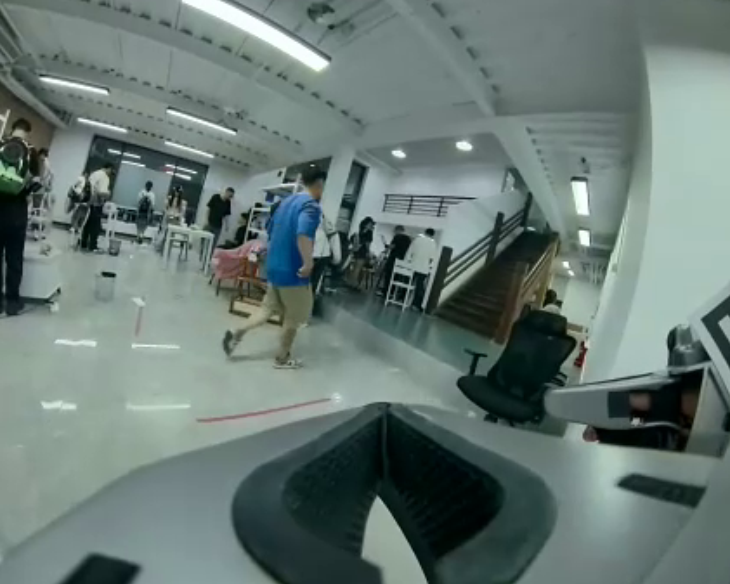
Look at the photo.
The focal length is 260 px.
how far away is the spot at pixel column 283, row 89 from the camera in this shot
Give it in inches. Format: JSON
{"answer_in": 99.5}
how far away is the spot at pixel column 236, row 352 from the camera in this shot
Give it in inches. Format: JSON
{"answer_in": 83.6}
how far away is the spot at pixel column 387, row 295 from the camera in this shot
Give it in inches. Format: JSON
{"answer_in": 180.7}
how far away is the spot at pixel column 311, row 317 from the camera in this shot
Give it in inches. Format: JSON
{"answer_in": 144.9}
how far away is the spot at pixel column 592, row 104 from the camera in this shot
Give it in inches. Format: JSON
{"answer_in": 54.9}
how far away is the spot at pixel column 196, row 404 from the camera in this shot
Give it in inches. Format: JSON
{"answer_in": 53.5}
